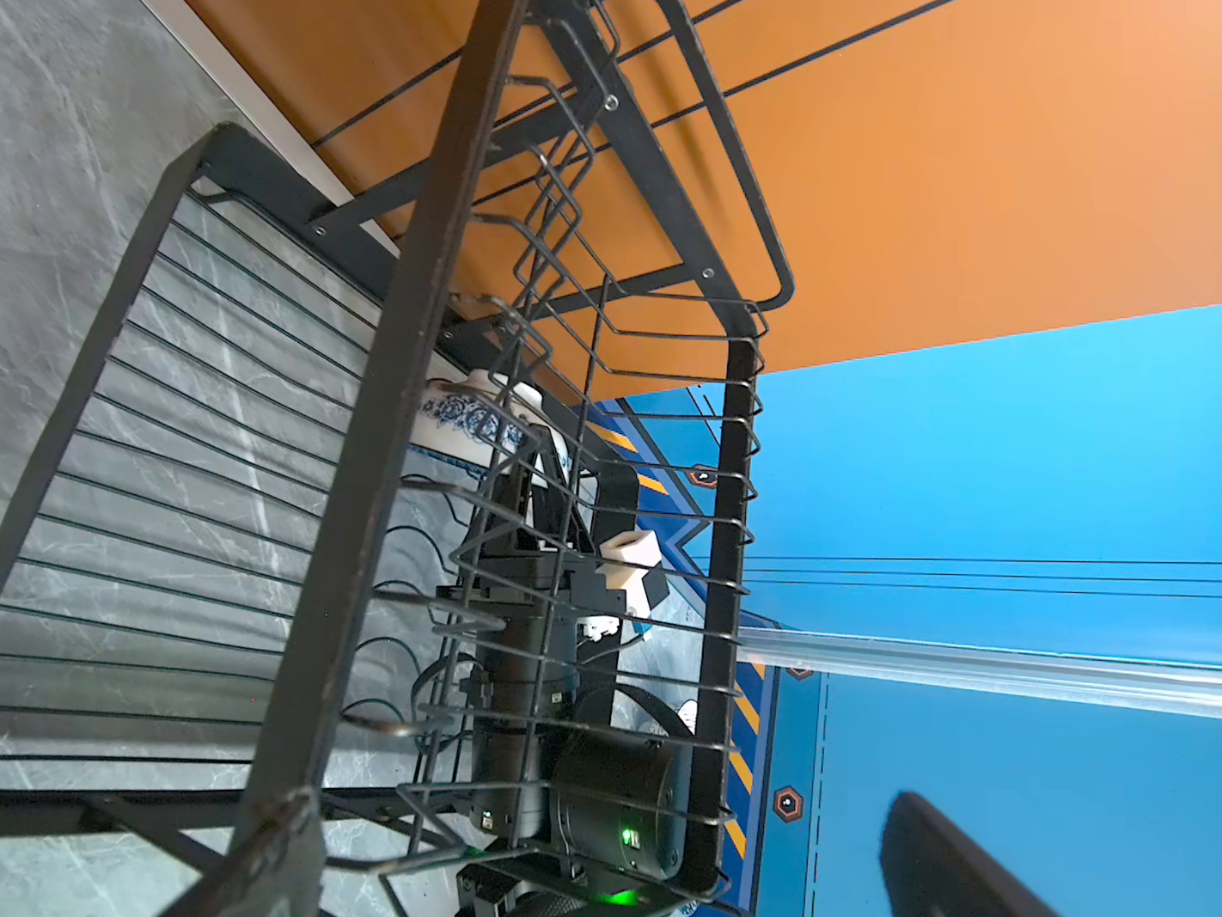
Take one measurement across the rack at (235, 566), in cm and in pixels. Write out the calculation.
Actual size ≈ 33.7 cm
Edges: (17, 486), (746, 529)
Apparent size = √((746 - 17)² + (529 - 486)²) = 730 px
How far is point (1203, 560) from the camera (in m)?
0.527
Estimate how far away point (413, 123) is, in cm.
36.0
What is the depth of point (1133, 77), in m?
0.255
